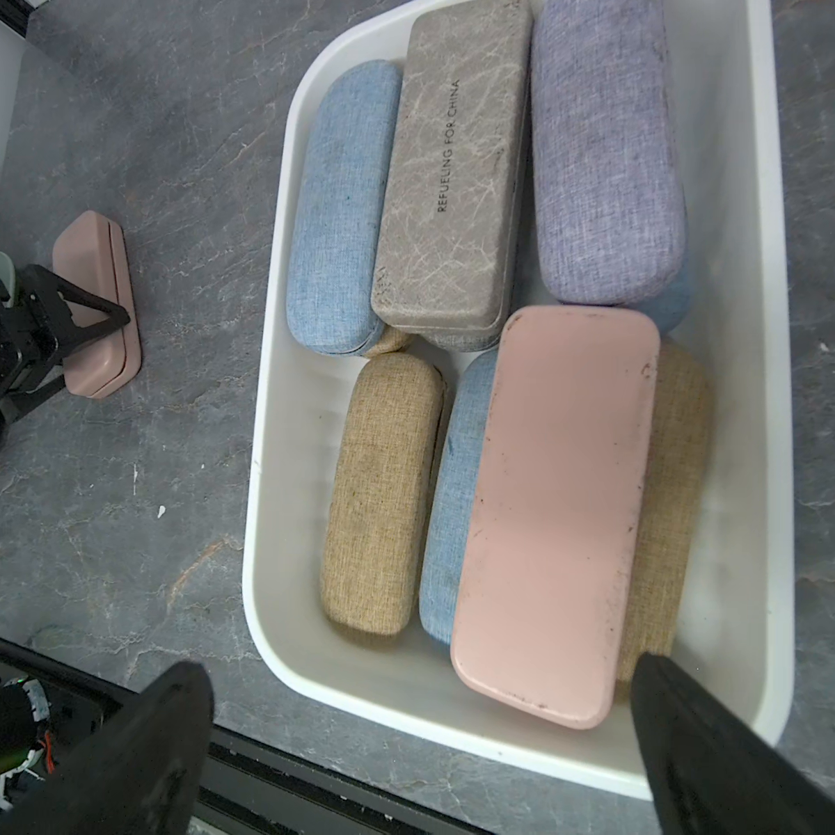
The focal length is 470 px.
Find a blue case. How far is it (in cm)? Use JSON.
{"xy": [335, 323], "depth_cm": 25.4}
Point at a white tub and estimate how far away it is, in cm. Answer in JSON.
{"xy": [395, 685], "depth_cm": 23.7}
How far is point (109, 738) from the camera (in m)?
0.07
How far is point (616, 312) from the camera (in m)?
0.20
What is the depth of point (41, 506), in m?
0.46
